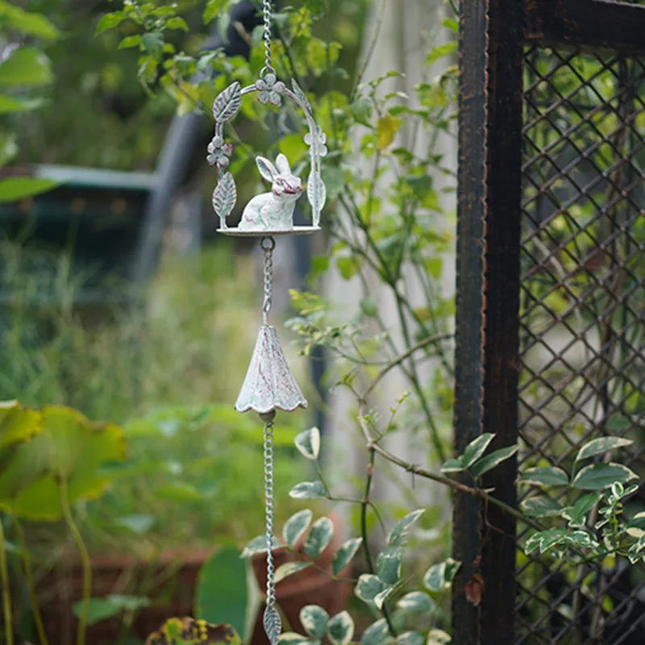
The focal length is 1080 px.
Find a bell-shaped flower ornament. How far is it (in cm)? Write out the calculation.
Location: (269, 379)
Edge pixels: (266, 325), (271, 411)
Apparent size = √((271 - 266)² + (411 - 325)²) = 86 px
Actual size ≈ 8.0 cm
Distance = focal length × actual size / apparent size = 1080 × 8.0 / 86 = 100.5 cm
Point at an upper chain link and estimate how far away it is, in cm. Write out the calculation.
Location: (268, 274)
Edge pixels: (266, 324), (268, 237)
Apparent size = √((268 - 266)² + (324 - 237)²) = 87 px
Actual size ≈ 8.3 cm
Distance = focal length × actual size / apparent size = 1080 × 8.3 / 87 = 103.0 cm
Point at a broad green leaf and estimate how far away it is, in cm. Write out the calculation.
Location: (71, 462)
Edge pixels: (31, 518), (98, 423)
Apparent size = √((98 - 31)² + (518 - 423)²) = 116 px
Actual size ≈ 15.1 cm
Distance = focal length × actual size / apparent size = 1080 × 15.1 / 116 = 140.6 cm
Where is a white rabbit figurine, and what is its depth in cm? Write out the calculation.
Location: (274, 200)
Edge pixels: (261, 230), (287, 159)
Apparent size = √((287 - 261)² + (230 - 159)²) = 76 px
Actual size ≈ 7.0 cm
Distance = focal length × actual size / apparent size = 1080 × 7.0 / 76 = 99.5 cm
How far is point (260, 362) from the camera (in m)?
1.012
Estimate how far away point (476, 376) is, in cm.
108.7
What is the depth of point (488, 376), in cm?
107.6
